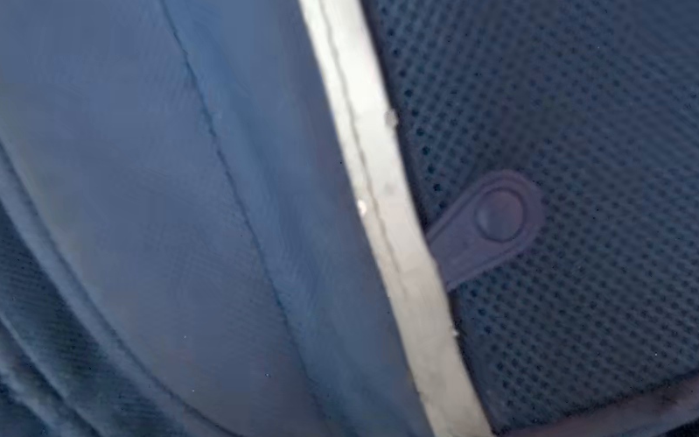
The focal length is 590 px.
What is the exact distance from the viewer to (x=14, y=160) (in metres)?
0.091

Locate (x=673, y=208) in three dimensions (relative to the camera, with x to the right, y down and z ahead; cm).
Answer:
(5.8, -0.1, 11.3)

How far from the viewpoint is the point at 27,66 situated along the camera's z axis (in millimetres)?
89

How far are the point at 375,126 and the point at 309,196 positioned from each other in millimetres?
15

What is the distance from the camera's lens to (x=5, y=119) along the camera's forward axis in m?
0.089

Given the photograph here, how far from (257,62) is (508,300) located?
0.057 meters

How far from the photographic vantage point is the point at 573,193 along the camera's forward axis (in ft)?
0.353

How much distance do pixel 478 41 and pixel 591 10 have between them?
22 millimetres

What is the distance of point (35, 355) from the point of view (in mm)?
100

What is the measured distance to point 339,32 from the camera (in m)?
0.091

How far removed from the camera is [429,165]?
3.91 inches

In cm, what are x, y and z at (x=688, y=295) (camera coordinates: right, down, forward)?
(6.2, 1.4, 11.4)

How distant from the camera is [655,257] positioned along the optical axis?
11.2 centimetres

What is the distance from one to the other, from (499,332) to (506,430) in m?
0.018

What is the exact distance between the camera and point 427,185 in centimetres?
9.9

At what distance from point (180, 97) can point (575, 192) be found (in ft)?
0.228

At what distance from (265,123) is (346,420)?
2.06 inches

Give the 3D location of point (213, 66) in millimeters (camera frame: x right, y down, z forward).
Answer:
(-22, -22, 96)
